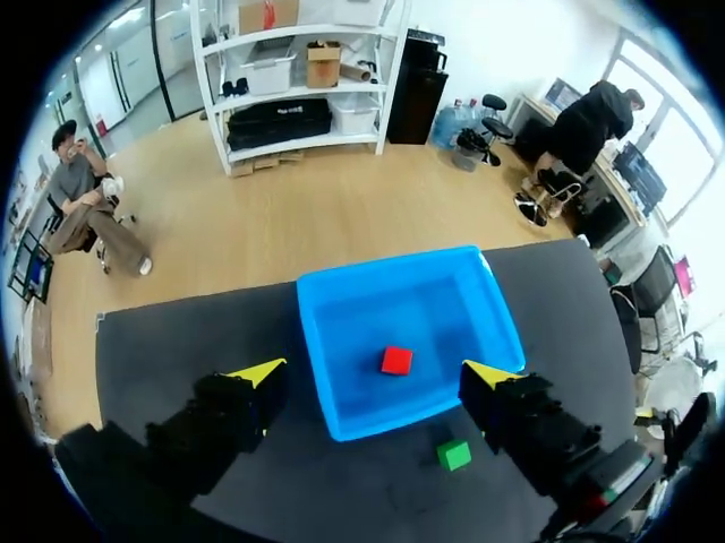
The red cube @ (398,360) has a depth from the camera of 24.7 centimetres.
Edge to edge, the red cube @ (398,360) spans 3.0 centimetres.
